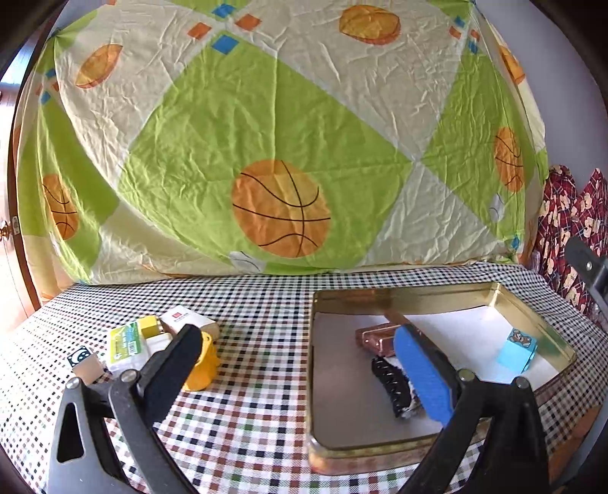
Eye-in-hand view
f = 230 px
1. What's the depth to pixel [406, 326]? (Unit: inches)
4.0
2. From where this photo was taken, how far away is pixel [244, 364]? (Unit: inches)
8.9
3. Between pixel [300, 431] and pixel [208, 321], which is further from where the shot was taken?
pixel [208, 321]
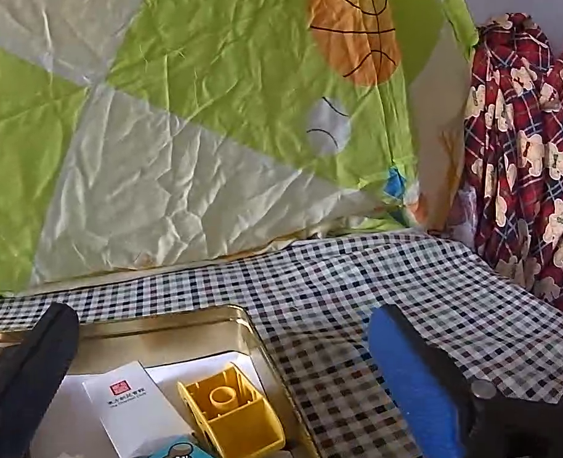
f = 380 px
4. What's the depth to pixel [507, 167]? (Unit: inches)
19.7
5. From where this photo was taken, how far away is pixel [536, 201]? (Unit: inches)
20.0
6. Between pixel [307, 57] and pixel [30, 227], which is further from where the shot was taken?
pixel [307, 57]
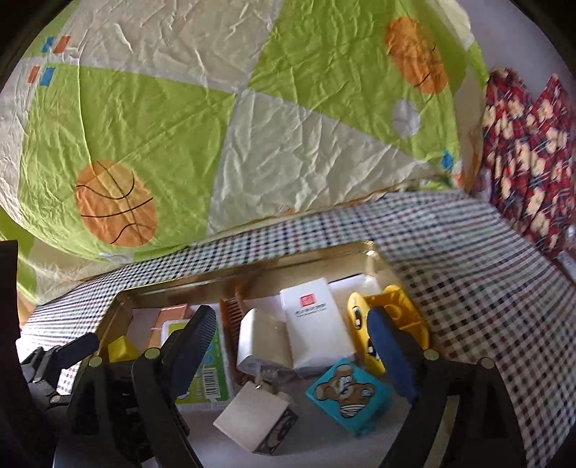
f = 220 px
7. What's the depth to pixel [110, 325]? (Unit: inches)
6.7
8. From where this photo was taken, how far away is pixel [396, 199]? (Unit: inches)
12.8
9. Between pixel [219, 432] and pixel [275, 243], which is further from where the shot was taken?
pixel [275, 243]
